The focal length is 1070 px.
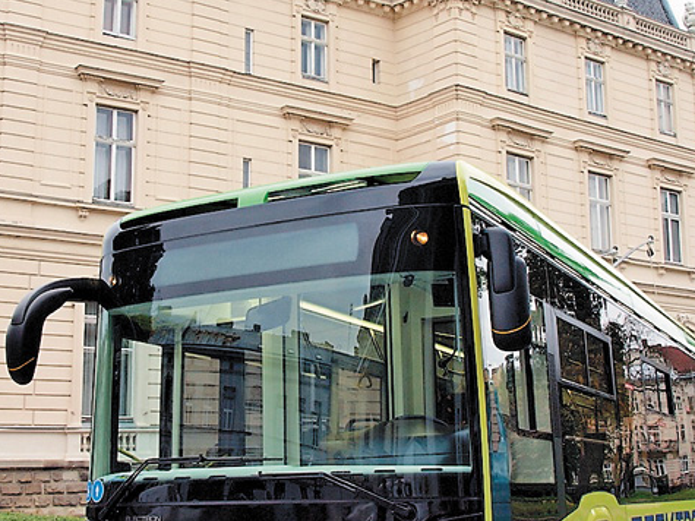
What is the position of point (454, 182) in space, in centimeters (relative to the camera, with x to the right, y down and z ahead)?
(67, -49, 678)

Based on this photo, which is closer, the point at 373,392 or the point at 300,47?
the point at 373,392

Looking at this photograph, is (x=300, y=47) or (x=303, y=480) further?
(x=300, y=47)

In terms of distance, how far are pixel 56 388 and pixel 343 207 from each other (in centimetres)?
1874

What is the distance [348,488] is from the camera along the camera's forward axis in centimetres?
631

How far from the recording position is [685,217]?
37506 millimetres

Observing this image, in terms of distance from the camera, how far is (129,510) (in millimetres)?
7007

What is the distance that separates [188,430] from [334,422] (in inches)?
42.4

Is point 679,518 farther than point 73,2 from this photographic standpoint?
No

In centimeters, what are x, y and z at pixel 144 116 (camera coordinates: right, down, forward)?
(-510, -361, 2652)

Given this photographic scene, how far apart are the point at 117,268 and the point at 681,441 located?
292 inches

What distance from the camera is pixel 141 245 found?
7.65 meters

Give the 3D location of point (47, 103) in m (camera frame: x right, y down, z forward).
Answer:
(-7.11, -3.73, 24.95)

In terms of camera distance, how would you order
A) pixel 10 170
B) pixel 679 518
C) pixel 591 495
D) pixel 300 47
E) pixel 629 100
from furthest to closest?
pixel 629 100, pixel 300 47, pixel 10 170, pixel 679 518, pixel 591 495

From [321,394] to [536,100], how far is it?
2750cm

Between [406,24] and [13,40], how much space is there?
12.4 m

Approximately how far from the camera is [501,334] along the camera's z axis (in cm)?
616

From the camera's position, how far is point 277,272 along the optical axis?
6981 mm

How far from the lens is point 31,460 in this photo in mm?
23387

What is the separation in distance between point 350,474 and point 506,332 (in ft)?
4.06

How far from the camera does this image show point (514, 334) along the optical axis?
248 inches

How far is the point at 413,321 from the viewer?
6.58m

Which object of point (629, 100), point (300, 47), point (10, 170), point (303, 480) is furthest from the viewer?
point (629, 100)
